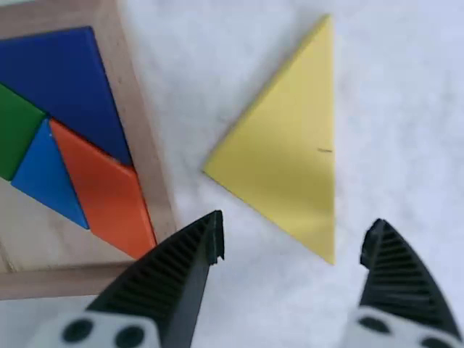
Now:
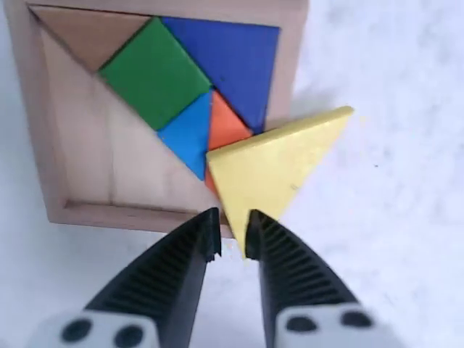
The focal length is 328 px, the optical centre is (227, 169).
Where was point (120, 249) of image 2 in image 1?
[45, 318]
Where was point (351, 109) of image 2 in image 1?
moved
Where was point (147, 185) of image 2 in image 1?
[37, 244]
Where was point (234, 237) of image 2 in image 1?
hidden
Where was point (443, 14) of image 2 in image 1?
out of view
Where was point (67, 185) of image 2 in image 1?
out of view
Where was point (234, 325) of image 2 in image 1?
out of view
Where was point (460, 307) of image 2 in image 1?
out of view
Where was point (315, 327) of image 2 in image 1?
on the gripper
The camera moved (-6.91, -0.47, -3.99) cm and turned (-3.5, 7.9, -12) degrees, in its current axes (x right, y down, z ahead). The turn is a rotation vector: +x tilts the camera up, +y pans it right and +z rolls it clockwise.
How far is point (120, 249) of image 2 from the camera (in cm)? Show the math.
Match in image 1: (45, 318)
Lens distortion: small
Without the rotation = (45, 318) rotated by (3.5, -7.9, 12) degrees = (-42, 259)
Parallax in x = -42 - 120 = -162 px
Pixels from centre = -42 - 227 = -269 px
Depth = (focal length * move right - pixels from centre * move ahead) / parallax = (328 * (-6.91) - (-269) * (-3.99)) / (-162) = (-2266.48 - 1073.31) / (-162) = -3339.79 / (-162) = 20.6 cm
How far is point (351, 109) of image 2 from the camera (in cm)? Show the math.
Match in image 1: it moved, so can't triangulate
Depth by eye: about 15.0 cm
